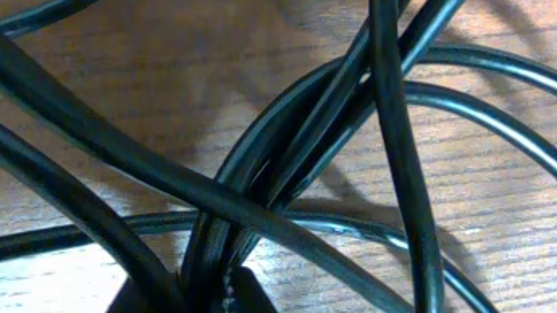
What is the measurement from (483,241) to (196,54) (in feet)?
0.304

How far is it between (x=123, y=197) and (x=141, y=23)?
0.040 metres

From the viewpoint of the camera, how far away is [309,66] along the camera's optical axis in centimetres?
12.5

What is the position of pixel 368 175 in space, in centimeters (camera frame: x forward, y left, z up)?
(13.7, -2.2, -0.4)

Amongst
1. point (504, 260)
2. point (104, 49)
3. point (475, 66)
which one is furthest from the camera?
point (504, 260)

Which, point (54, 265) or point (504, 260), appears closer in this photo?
point (54, 265)

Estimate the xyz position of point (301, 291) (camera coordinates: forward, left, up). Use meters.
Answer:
(0.139, -0.005, -0.034)

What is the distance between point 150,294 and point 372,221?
70 millimetres

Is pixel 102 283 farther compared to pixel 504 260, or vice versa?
pixel 504 260

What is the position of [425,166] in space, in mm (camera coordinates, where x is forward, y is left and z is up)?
(141, -36, -2)

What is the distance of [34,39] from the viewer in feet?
0.344

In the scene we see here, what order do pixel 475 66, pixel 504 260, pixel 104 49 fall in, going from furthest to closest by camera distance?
pixel 504 260
pixel 475 66
pixel 104 49

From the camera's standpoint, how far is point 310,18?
123 mm

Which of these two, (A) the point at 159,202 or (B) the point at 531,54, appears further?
(B) the point at 531,54

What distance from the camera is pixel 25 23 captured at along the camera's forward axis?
10.2 cm

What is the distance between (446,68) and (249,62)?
0.050 m

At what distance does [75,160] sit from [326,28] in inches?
2.60

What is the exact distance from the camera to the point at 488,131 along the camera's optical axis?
14.5 centimetres

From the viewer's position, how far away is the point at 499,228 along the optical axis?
153 mm

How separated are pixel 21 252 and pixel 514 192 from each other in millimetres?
126

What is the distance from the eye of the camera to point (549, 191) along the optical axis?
0.508 feet

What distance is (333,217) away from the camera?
0.440 ft

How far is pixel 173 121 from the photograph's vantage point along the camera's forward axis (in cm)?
11.8
